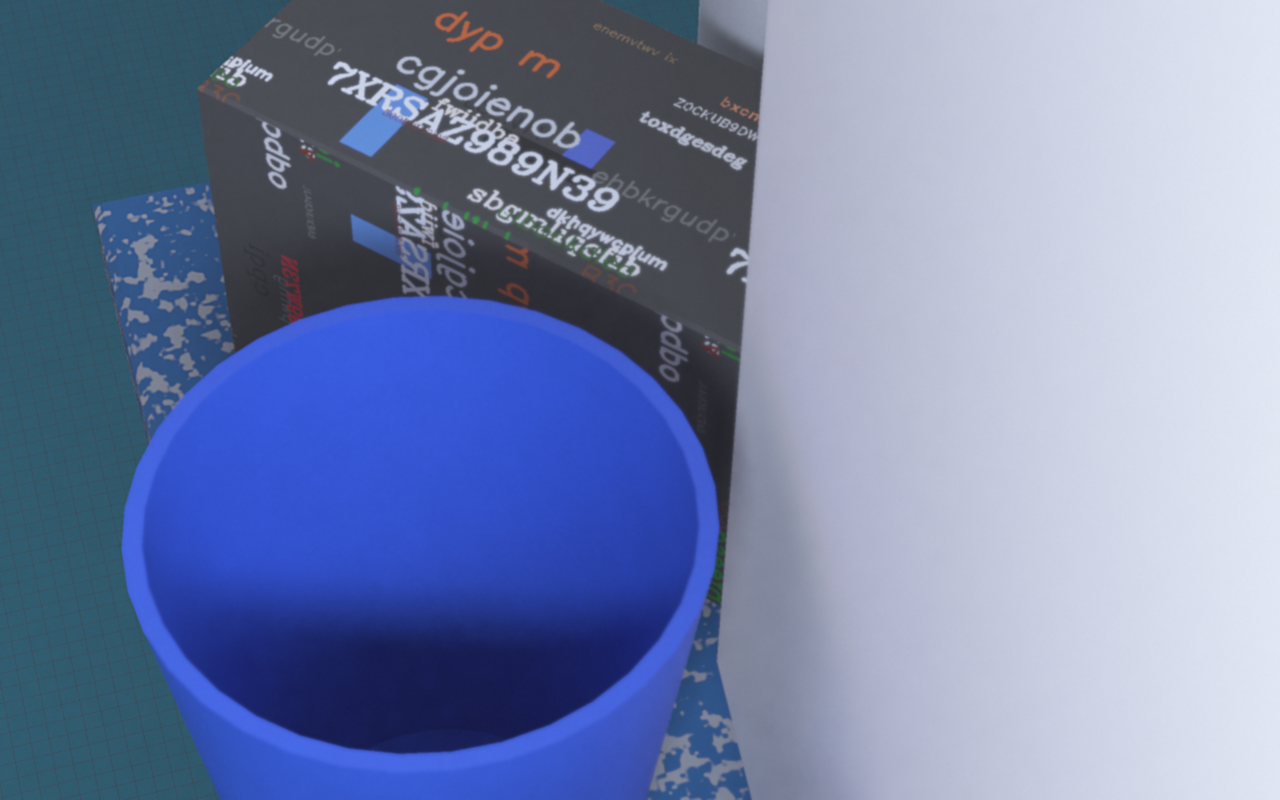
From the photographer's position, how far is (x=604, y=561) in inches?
18.09

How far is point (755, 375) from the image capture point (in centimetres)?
44.4

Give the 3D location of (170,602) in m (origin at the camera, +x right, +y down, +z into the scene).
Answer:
(-0.074, 0.032, 0.421)

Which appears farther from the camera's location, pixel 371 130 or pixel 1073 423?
pixel 371 130

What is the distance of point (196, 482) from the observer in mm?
430

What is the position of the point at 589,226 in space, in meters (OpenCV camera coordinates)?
(-0.009, -0.032, 0.492)

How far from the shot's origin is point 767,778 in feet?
1.591

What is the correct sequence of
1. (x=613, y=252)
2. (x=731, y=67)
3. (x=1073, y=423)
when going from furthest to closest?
(x=731, y=67)
(x=613, y=252)
(x=1073, y=423)

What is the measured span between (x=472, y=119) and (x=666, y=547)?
113 mm

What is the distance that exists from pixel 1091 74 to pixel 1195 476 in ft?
0.132

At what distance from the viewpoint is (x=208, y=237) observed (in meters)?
0.595

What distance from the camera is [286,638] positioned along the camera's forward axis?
47.2 cm

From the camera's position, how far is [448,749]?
507mm

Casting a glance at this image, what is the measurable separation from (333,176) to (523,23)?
0.051 m

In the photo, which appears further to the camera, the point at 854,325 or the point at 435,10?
the point at 435,10

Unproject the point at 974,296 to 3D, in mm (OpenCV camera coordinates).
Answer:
(38, -12, 303)

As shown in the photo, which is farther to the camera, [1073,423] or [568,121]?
[568,121]

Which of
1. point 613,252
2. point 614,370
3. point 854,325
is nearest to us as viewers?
point 854,325

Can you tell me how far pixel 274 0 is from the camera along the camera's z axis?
1721 millimetres

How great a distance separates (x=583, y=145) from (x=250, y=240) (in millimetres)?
77

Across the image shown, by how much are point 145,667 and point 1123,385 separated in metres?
1.187

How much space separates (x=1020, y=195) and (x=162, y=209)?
353mm

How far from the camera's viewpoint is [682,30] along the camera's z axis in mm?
1711
